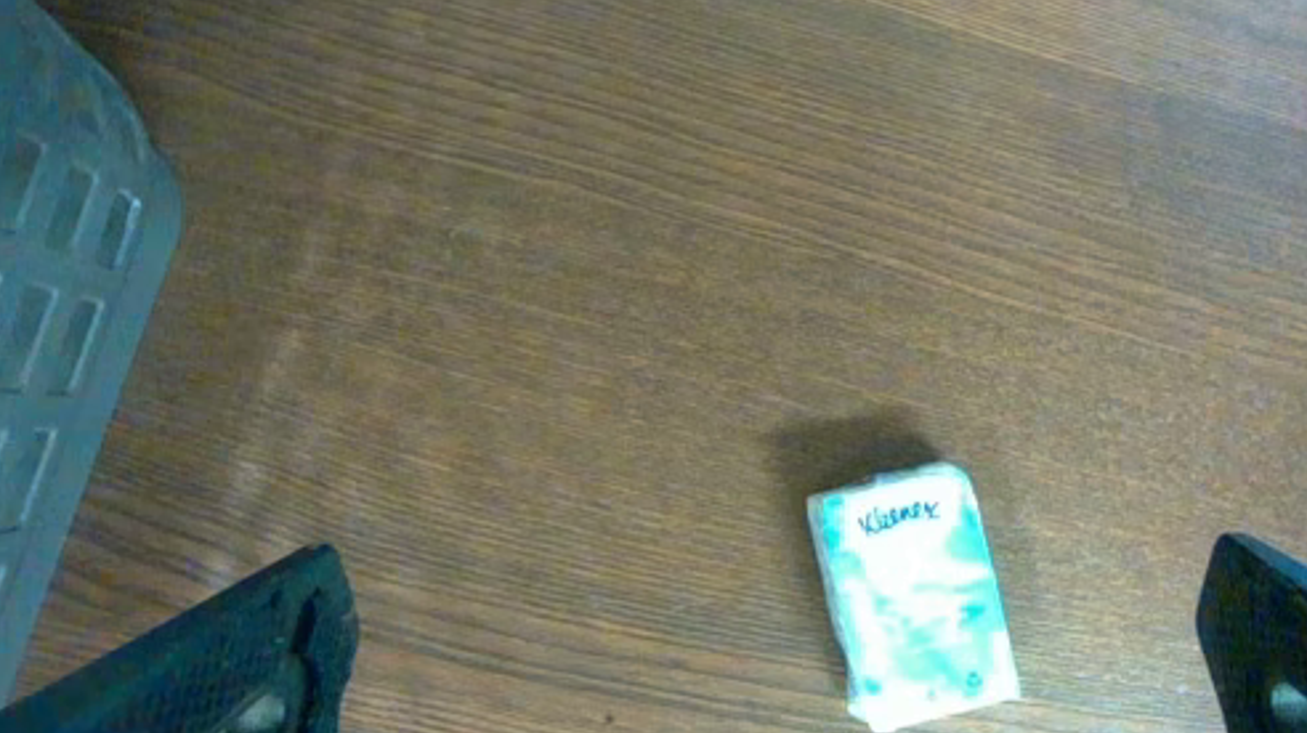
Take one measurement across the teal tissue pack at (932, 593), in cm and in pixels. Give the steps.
Real span ~ 5.4 cm
Opposite edges: (832, 615), (995, 580)
Span in the image = sqrt((995 - 832)**2 + (615 - 580)**2) = 167 px
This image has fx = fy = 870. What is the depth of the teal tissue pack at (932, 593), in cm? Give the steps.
Distance from the camera = focal length * real span / span in the image = 870 * 5.4 / 167 = 28.1 cm
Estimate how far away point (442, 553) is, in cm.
28.6
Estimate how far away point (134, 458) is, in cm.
28.0
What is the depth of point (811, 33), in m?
0.342
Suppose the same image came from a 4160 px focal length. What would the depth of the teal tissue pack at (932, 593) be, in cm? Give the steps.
Distance from the camera = focal length * real span / span in the image = 4160 * 5.4 / 167 = 134.5 cm
